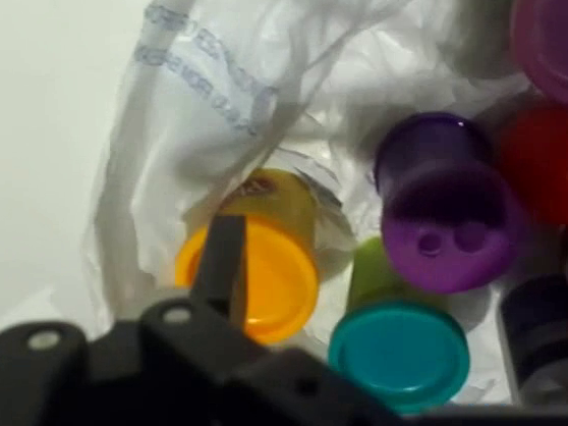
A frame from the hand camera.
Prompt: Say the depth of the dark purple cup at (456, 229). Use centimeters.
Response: 23.5 centimeters

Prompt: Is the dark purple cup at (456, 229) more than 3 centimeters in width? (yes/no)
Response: yes

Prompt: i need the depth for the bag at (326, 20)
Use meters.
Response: 0.225 meters

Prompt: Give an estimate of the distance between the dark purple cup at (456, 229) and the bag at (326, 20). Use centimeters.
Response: 7.7 centimeters

